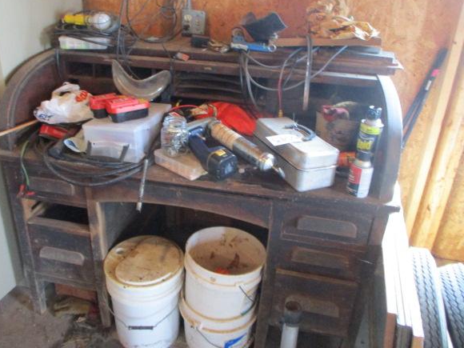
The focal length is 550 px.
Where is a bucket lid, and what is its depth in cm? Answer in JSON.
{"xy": [145, 261], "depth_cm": 218.8}
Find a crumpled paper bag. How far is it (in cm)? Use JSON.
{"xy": [337, 18], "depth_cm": 212.2}
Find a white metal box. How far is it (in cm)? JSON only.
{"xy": [298, 154], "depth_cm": 180.8}
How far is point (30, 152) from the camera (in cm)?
205.3
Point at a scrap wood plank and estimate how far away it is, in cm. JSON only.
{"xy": [328, 42], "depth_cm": 206.4}
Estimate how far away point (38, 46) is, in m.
2.295
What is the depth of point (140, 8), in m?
2.552
